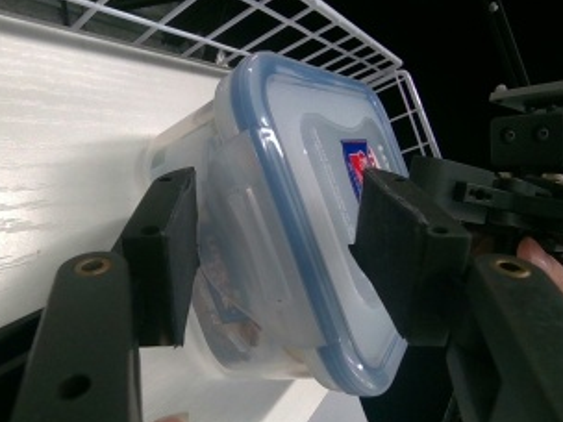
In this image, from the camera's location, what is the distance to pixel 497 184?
17.8 centimetres

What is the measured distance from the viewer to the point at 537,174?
0.24 meters

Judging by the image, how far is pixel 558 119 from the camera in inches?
8.88

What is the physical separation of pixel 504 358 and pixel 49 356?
61 mm

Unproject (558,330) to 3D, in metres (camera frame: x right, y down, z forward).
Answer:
(0.037, 0.016, 0.057)

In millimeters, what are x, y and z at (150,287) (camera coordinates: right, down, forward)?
(-26, 15, 77)

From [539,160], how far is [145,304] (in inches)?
9.35

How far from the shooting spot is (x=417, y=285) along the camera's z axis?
3.15 inches

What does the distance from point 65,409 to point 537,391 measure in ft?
0.18

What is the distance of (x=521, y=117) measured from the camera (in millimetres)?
245

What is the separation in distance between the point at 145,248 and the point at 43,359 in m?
0.03

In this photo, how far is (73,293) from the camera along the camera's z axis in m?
0.06

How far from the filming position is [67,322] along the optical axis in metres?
0.06

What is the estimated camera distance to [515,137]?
24.9 centimetres
